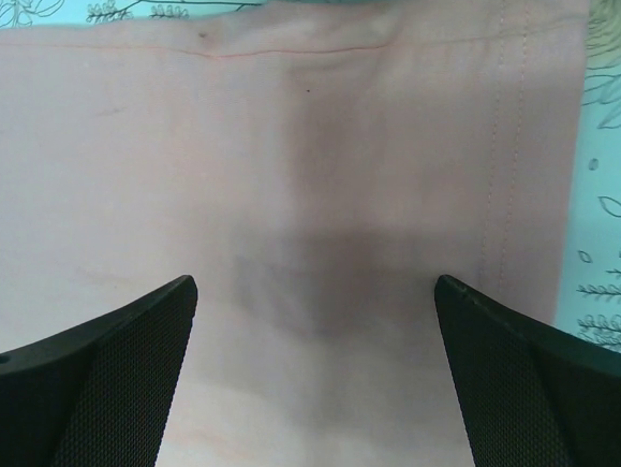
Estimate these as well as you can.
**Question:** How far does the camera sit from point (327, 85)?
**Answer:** In camera coordinates, point (327, 85) has a depth of 152 millimeters.

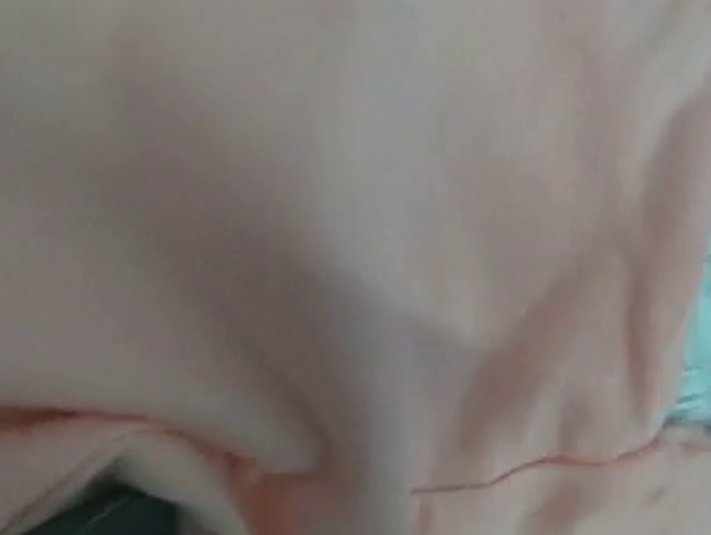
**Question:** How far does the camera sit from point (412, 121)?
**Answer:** In camera coordinates, point (412, 121) has a depth of 158 millimeters.

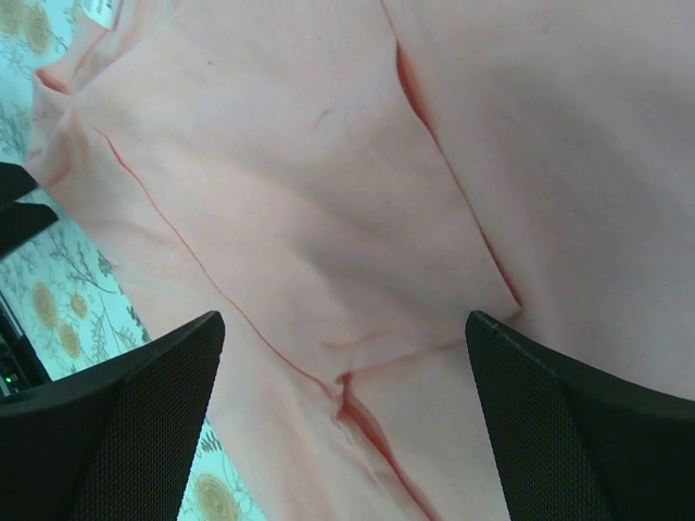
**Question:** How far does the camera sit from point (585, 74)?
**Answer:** In camera coordinates, point (585, 74) has a depth of 125 millimeters.

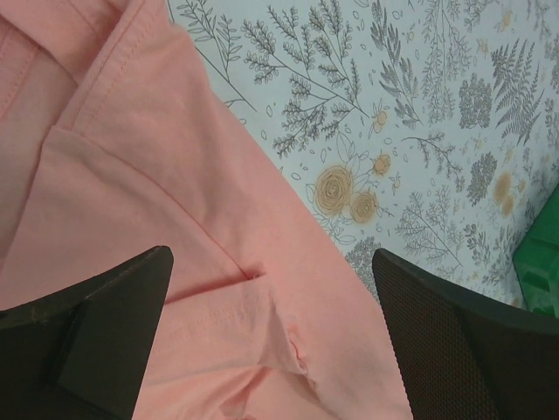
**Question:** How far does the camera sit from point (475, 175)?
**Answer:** In camera coordinates, point (475, 175) has a depth of 380 millimeters.

